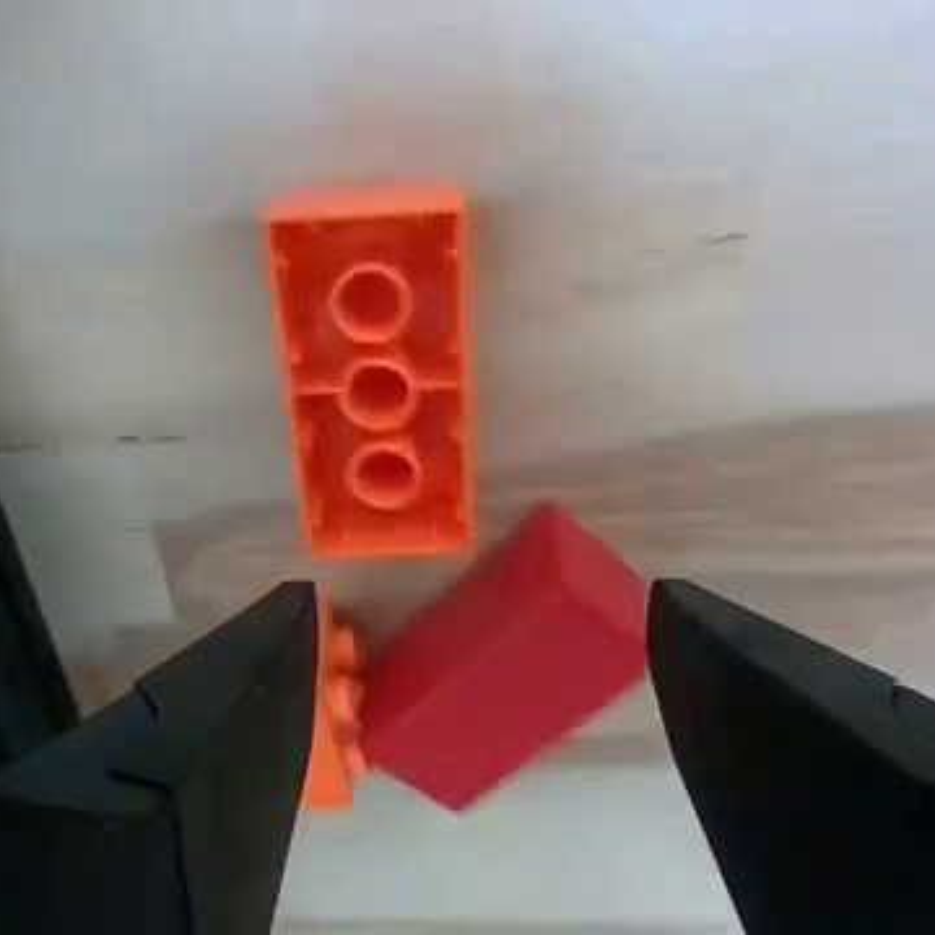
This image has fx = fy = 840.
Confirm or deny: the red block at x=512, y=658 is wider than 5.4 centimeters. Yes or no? no
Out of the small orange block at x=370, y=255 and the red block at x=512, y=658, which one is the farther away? the red block
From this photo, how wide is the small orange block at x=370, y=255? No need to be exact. 3 centimeters
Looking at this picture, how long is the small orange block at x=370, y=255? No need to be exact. 7 centimeters
